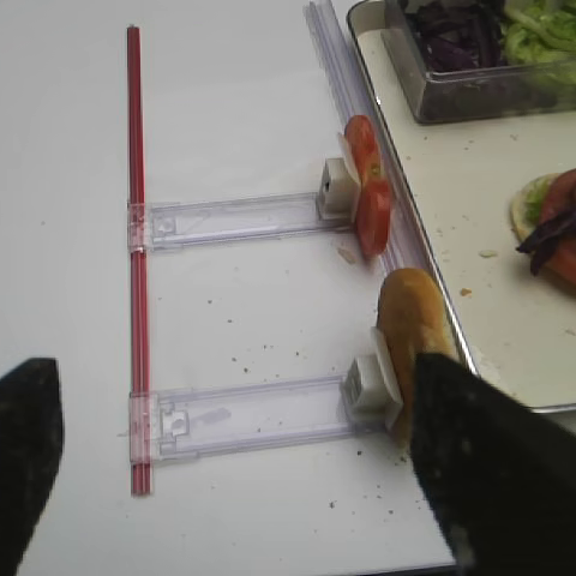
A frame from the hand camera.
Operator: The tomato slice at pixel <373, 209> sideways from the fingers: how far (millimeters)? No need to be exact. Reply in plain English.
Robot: The lateral move that lines the hand up with the tomato slice at pixel <373, 209> is 85 millimeters to the right.
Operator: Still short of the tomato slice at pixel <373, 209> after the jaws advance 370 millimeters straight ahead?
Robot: No.
